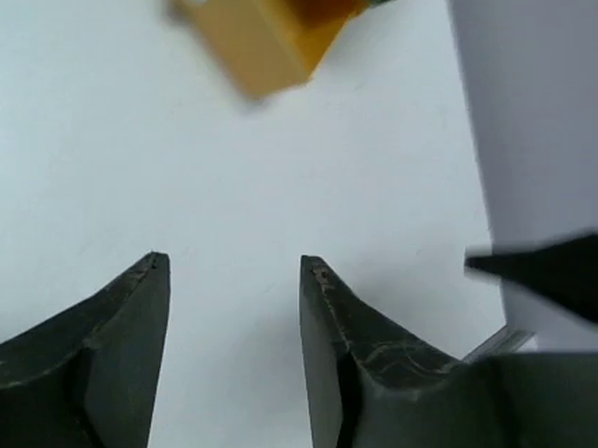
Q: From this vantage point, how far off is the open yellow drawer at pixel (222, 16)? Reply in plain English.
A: In this image, the depth of the open yellow drawer at pixel (222, 16) is roughly 14.2 in.
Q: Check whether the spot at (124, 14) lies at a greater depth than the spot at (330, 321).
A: Yes
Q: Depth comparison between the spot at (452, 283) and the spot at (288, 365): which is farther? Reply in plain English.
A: Looking at the spot at (452, 283) and the spot at (288, 365), the one further back is the spot at (452, 283).
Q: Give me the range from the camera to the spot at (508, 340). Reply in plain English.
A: From where the picture was taken, the spot at (508, 340) is about 27.1 in away.
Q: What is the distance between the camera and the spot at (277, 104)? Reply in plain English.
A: The z-distance from the camera to the spot at (277, 104) is 17.1 in.
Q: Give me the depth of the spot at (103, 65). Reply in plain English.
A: In camera coordinates, the spot at (103, 65) has a depth of 13.0 in.
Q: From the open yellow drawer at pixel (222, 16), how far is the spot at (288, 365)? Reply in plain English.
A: Going straight from the open yellow drawer at pixel (222, 16) to the spot at (288, 365) covers 10.2 in.
